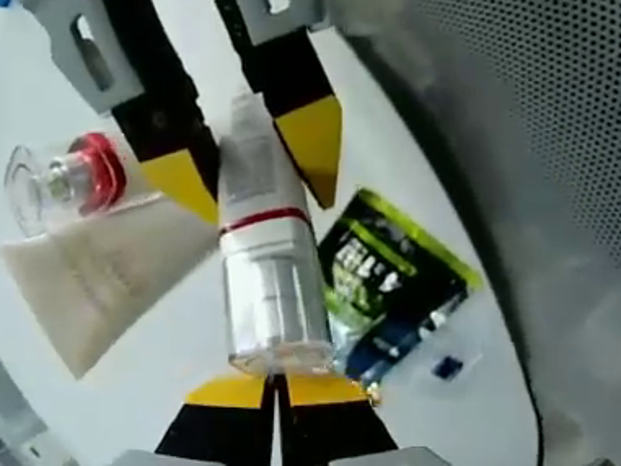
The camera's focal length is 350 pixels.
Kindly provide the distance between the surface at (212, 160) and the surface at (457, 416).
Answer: Close to 12.2 inches.
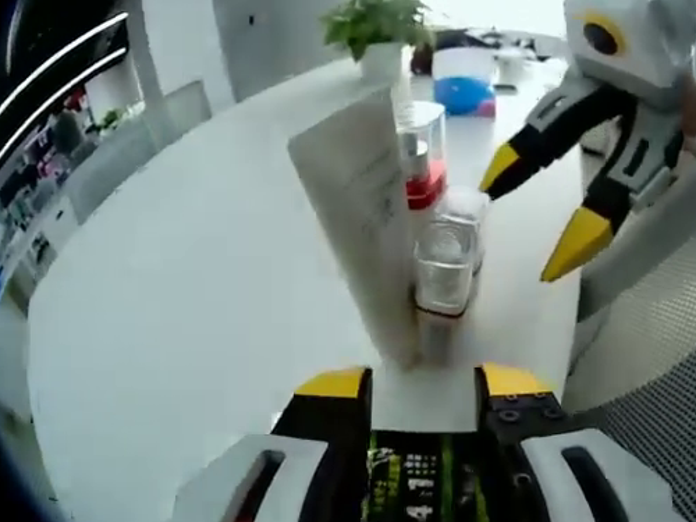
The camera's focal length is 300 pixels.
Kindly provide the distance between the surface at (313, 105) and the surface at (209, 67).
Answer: Close to 85.6 inches.
